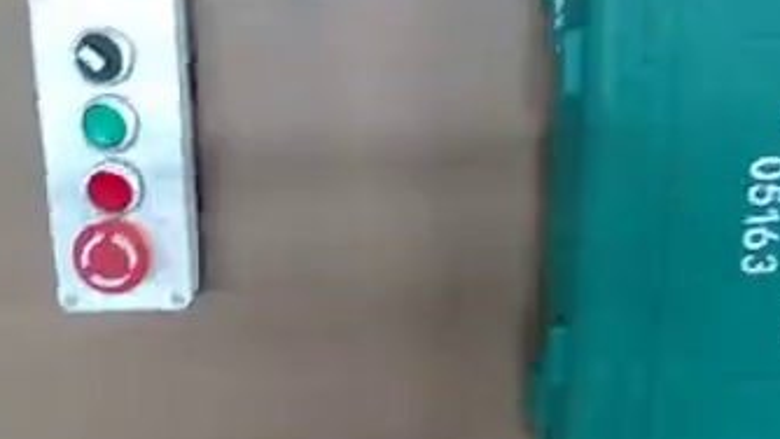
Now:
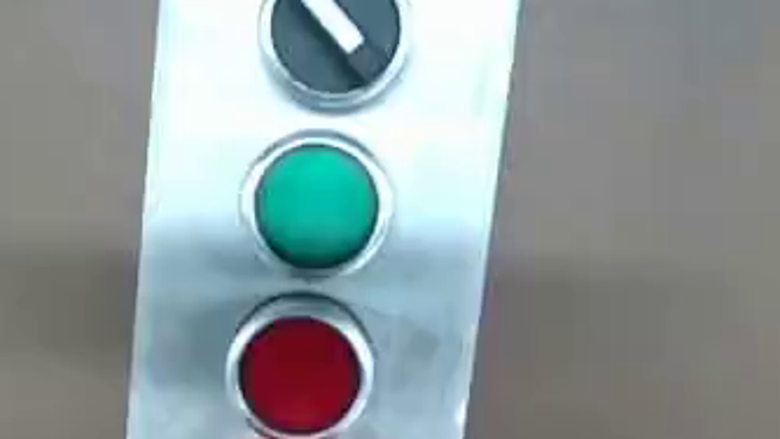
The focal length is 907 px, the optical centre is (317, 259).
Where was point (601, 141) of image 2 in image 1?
[263, 69]
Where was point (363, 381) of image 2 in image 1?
[134, 191]
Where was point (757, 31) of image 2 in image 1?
[329, 6]
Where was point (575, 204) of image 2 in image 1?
[256, 101]
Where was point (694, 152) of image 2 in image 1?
[309, 69]
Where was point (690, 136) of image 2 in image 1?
[305, 61]
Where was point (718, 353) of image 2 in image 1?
[337, 164]
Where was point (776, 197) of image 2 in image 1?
[352, 85]
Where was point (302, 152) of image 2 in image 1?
[95, 106]
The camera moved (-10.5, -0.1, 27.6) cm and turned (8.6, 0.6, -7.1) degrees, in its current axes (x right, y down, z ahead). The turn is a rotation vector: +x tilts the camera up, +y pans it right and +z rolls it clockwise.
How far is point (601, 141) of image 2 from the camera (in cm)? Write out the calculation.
In image 1: (263, 69)
Lens distortion: small
Corrected for the turn = (263, 69) rotated by (-8.6, -0.6, 7.1) degrees = (270, 202)
Parallax in x = 270 − 601 = -331 px
Pixels from centre = 270 − 317 = -47 px
Depth = (focal length × move right − pixels from centre × move ahead) / parallax = (907 × (-10.5) − (-47) × 27.6) / (-331) = (-9523.5 − (-1297.2)) / (-331) = -8226.3 / (-331) = 24.9 cm
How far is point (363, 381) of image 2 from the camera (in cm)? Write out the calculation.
In image 1: (134, 191)
Lens distortion: small
Corrected for the turn = (134, 191) rotated by (-8.6, -0.6, 7.1) degrees = (126, 304)
Parallax in x = 126 − 363 = -237 px
Pixels from centre = 126 − 317 = -191 px
Depth = (focal length × move right − pixels from centre × move ahead) / parallax = (907 × (-10.5) − (-191) × 27.6) / (-237) = (-9523.5 − (-5271.6)) / (-237) = -4251.9 / (-237) = 17.9 cm
